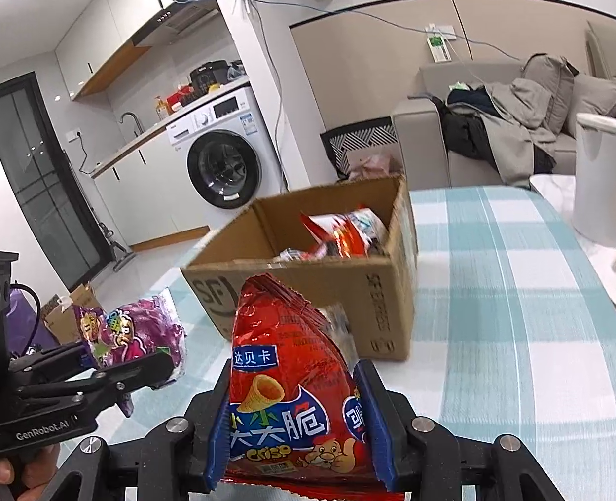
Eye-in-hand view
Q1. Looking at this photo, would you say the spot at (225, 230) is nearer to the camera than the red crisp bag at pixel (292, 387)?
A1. no

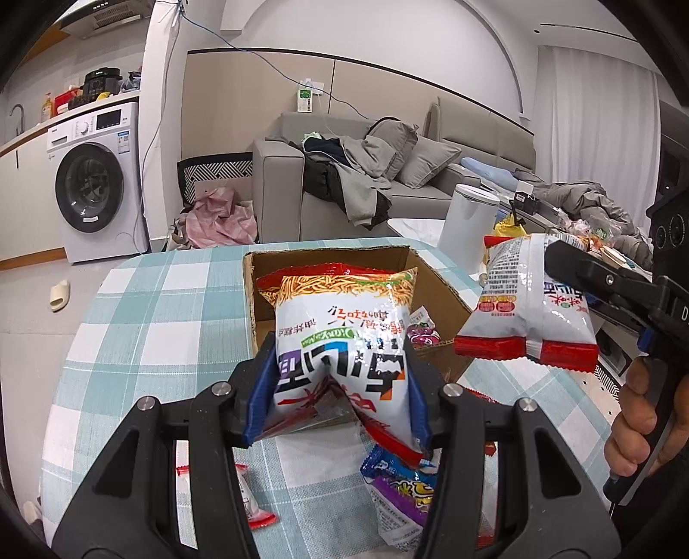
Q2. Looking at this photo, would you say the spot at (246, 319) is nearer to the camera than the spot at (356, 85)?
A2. yes

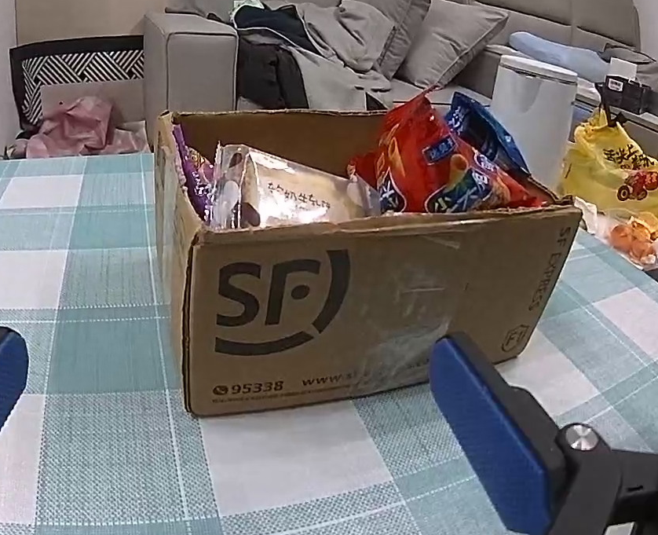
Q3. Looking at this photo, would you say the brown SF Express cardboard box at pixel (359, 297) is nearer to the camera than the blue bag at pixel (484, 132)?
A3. yes

